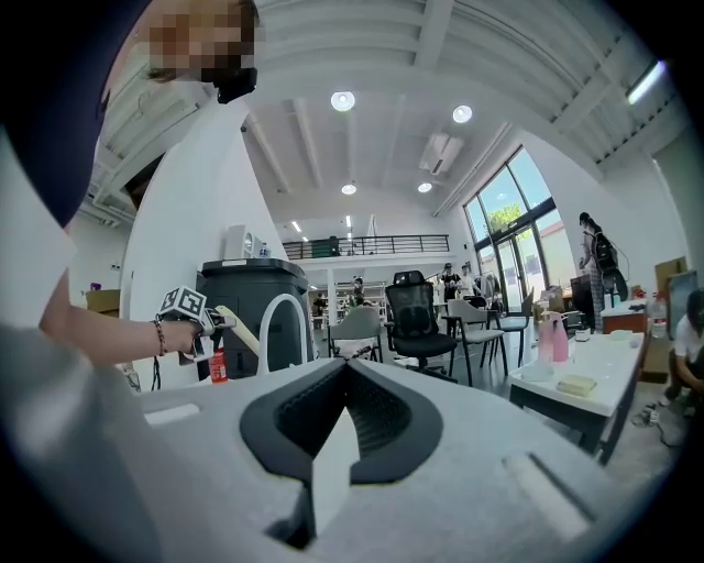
[request] What is the distance between the camera and the toothbrush seen at (244, 331)? Round it. Reply in plain English.
[reply] The range from the camera to the toothbrush seen at (244, 331) is 0.4 metres.
[request] Where along the depth axis is the point at (300, 185), counting from the camera? Round it. Reply in plain English.
[reply] The camera sees the point at (300, 185) at a depth of 6.3 metres.
[request] The point at (474, 239) from the point at (393, 339), distance? Round it. Reply in plain English.
[reply] The estimated distance from the point at (393, 339) to the point at (474, 239) is 6.0 metres.
[request] 2.6 metres: is the point at (441, 247) farther than that from the camera?
[reply] yes
[request] How far into the scene is the point at (336, 125), counting from the camera? Round it. Reply in plain English.
[reply] In camera coordinates, the point at (336, 125) has a depth of 4.0 metres.
[request] Which one's further back, the point at (202, 198) or the point at (300, 134)? Reply in plain English.
[reply] Between the point at (202, 198) and the point at (300, 134), the one lying at greater depth is the point at (300, 134).
[request] Kindly provide the distance between the toothbrush seen at (244, 331) and the point at (300, 134). Round it. Reply in plain English.
[reply] A string stretched from the toothbrush seen at (244, 331) to the point at (300, 134) would measure 6.2 metres.
[request] Find the distance between the point at (474, 239) and the camera. Round it. Reply in plain English.
[reply] The point at (474, 239) lies at roughly 5.3 metres from the camera.
